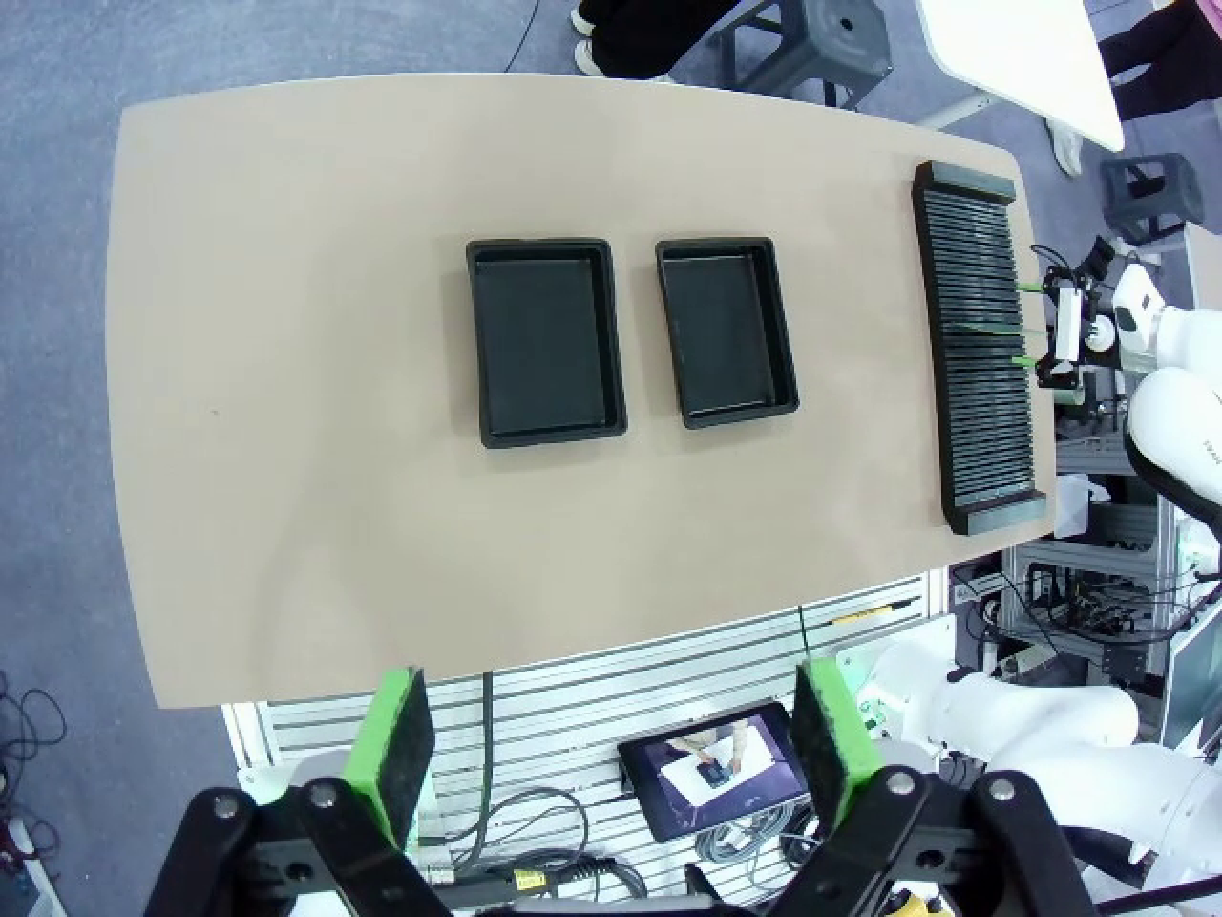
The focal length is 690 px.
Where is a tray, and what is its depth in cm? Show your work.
Location: (545, 291)
Edge pixels: (539, 242), (554, 442)
Size in pixels = sqrt((554 - 539)^2 + (442 - 242)^2) = 201 px
Actual size: about 19.0 cm
Distance from the camera = focal length * actual size / size in pixels = 690 * 19.0 / 201 = 65.2 cm
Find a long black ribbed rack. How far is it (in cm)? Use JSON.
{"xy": [990, 491], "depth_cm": 82.8}
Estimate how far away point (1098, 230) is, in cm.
229.9
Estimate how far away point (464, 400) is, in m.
0.628
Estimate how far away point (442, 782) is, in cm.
76.8
